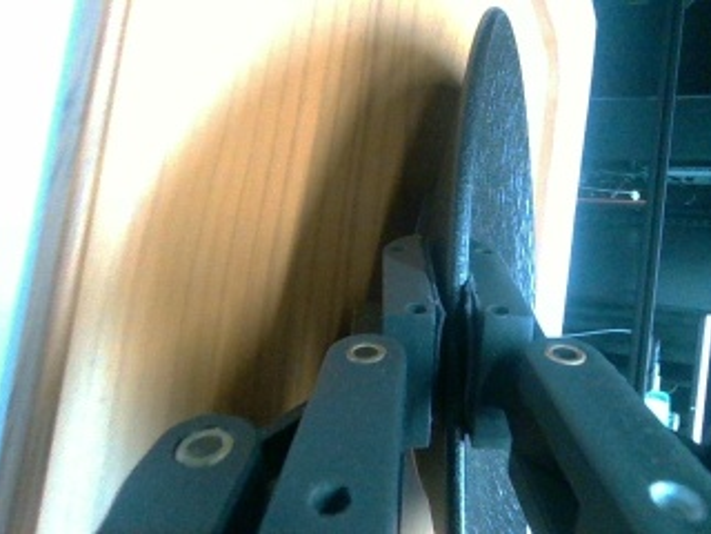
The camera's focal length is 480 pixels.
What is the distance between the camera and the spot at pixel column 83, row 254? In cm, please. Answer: 7.9
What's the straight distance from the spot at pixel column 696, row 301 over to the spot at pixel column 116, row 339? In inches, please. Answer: 75.8
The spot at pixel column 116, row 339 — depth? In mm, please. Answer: 84
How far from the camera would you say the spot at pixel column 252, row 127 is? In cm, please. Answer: 10.5
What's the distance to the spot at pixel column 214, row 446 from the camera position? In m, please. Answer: 0.060
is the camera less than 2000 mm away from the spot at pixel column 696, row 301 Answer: Yes
